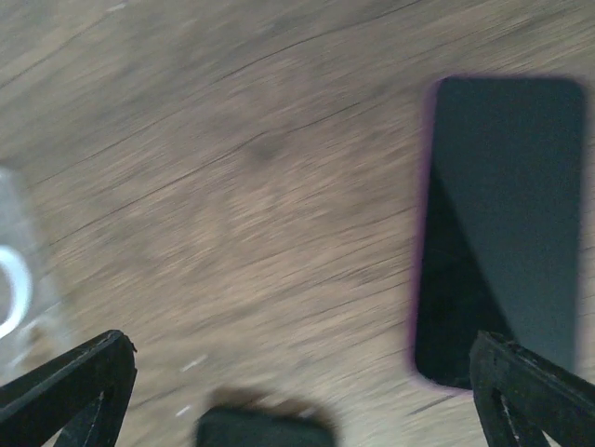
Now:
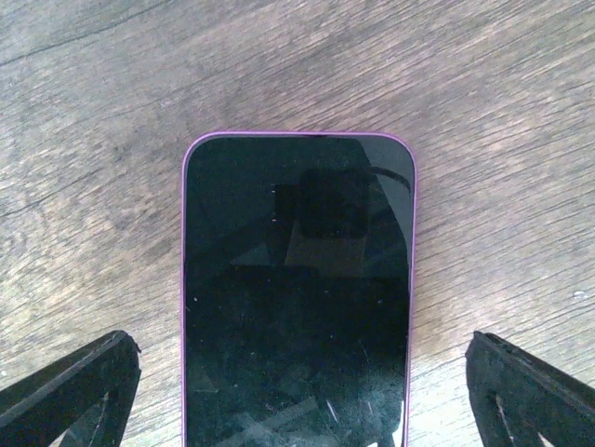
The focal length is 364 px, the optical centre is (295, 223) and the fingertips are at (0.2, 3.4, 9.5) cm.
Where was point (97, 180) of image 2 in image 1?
[359, 107]
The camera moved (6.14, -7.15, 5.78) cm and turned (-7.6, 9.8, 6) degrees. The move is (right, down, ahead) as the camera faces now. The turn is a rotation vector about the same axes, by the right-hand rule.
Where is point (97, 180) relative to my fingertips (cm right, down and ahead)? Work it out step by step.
Match in image 1: (359, 107)
Lens distortion: small
With the camera's turn undone = (359, 107) rotated by (7.6, -9.8, -6) degrees = (282, 50)
Parallax in x = 282 - 97 = 185 px
Pixels from centre = 282 - 295 = -13 px
Depth = (focal length × move right - pixels from centre × move ahead) / parallax = (364 × 6.14 - (-13) × 5.78) / 185 = (2234.96 - (-75.14)) / 185 = 2310.1 / 185 = 12.5 cm
Right of the camera = (x - centre x) × depth / focal length = (97 - 295) × 12.5 / 364 = -6.8 cm
Down from the camera = (y - centre y) × depth / focal length = (180 - 223) × 12.5 / 364 = -1.5 cm
From the fingertips = (right, down, depth) - fingertips = (-6.8, -1.5, 12.5) - (0.2, 3.4, 9.5) = (-7.0, -4.9, 3.0) cm
Is that point where the fingertips would close? no
